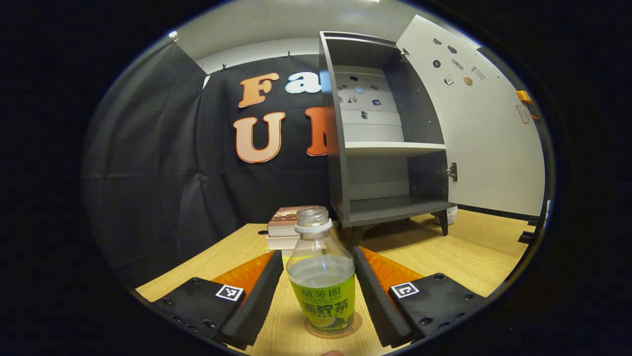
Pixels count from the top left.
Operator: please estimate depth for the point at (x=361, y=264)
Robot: Close to 110 millimeters.
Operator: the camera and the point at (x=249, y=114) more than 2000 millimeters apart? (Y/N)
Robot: N
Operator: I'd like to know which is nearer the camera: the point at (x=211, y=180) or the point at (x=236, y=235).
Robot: The nearer one is the point at (x=236, y=235).
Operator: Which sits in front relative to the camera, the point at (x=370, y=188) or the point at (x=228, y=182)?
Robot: The point at (x=370, y=188) is closest.
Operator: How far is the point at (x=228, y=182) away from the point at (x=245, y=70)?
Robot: About 913 millimeters, straight-line.
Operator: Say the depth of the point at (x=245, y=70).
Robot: Maybe 800 millimeters.
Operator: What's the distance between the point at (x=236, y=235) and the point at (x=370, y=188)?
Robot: Looks like 617 millimeters.
